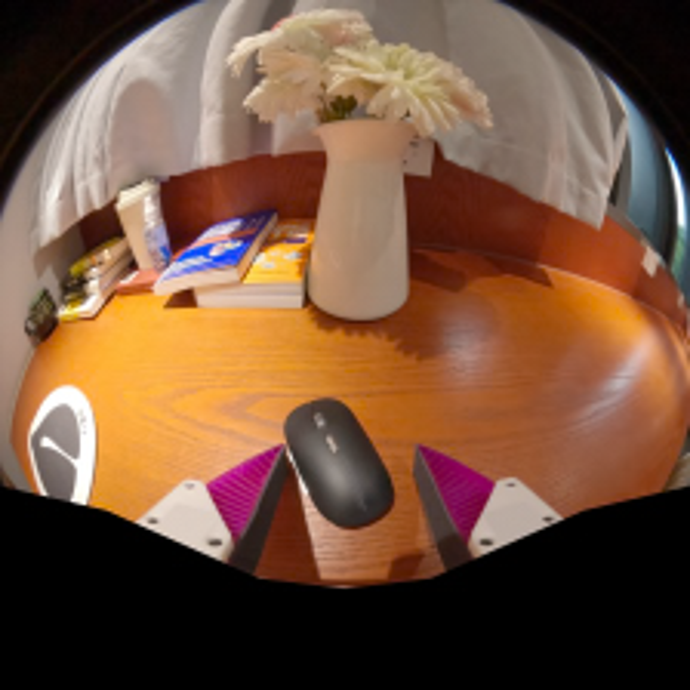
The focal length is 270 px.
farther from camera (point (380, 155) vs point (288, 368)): Point (288, 368)
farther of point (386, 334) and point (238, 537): Point (386, 334)
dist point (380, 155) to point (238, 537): 28.3 centimetres
